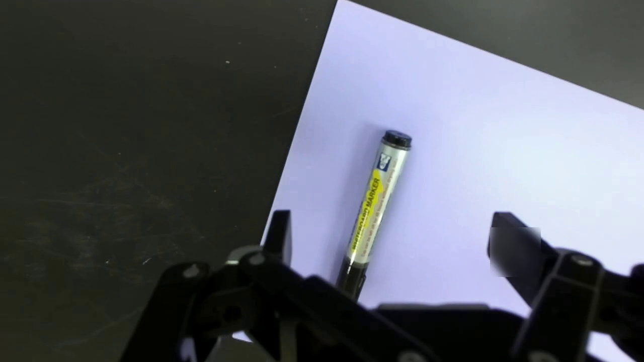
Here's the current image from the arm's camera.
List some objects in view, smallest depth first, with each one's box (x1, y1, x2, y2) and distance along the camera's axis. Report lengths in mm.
silver marker pen: [336, 130, 412, 300]; 218 mm
white paper sheet: [273, 1, 644, 315]; 231 mm

